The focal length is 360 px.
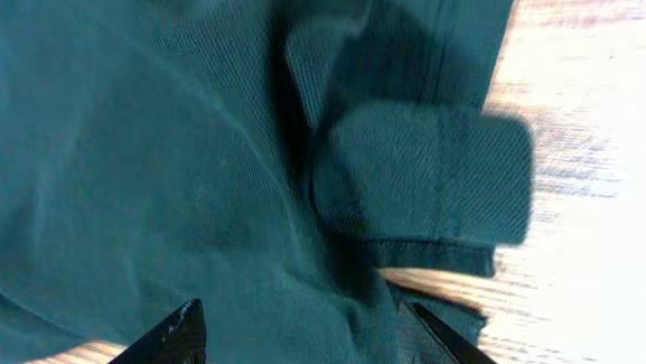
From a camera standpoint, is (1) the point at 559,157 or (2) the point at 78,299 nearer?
(1) the point at 559,157

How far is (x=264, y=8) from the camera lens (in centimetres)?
11.8

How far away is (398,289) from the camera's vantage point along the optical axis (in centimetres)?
13.5

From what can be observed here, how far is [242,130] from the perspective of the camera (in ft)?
0.439

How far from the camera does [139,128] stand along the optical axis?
154mm

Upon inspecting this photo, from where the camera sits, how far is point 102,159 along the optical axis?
0.163 metres

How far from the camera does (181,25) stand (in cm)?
12.7

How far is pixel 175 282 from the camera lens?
16.7 centimetres

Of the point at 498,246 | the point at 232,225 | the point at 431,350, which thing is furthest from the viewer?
the point at 232,225

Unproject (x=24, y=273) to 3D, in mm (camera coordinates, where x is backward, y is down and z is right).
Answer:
(-200, 53, -172)

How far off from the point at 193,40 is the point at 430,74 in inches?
3.19

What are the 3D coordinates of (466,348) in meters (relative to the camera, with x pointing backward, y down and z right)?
(-0.067, 0.031, 0.026)

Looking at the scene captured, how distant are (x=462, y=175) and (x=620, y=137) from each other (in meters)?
0.042

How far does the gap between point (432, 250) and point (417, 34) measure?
7.0cm

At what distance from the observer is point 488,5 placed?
0.337 feet

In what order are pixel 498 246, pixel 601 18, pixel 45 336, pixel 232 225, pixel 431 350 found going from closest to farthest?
pixel 431 350 < pixel 601 18 < pixel 498 246 < pixel 232 225 < pixel 45 336

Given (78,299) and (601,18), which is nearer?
(601,18)

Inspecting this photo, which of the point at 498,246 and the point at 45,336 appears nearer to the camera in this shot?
the point at 498,246

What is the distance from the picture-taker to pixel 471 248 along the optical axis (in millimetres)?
121

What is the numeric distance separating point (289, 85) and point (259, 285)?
8.2 cm

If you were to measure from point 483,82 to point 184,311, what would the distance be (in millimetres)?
102

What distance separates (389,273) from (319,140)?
0.055 m

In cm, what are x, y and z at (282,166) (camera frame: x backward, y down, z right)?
(-13.0, -0.6, -1.5)
